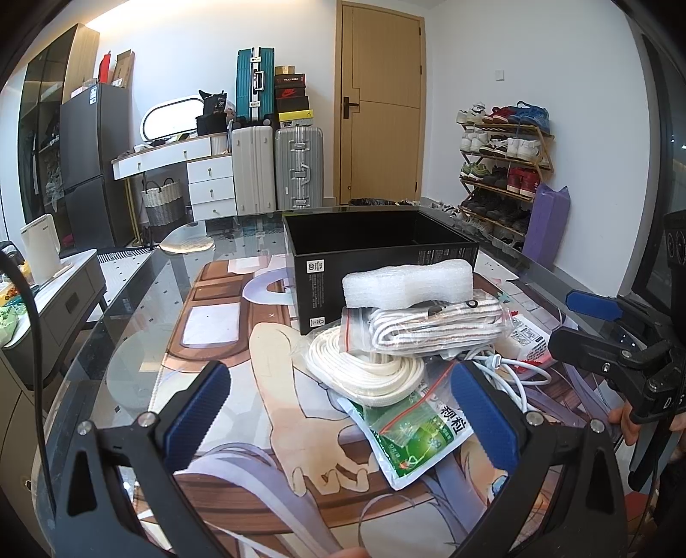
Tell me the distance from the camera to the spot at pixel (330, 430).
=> 5.7 in
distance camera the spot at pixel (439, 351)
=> 6.2 in
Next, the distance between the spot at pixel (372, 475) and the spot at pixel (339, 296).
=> 5.4 in
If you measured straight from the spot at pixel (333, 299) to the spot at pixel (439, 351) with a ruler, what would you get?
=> 3.7 in
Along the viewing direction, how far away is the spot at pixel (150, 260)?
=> 14.5 in
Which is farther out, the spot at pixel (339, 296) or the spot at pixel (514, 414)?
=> The spot at pixel (339, 296)
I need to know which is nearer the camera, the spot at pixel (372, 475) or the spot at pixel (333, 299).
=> The spot at pixel (372, 475)
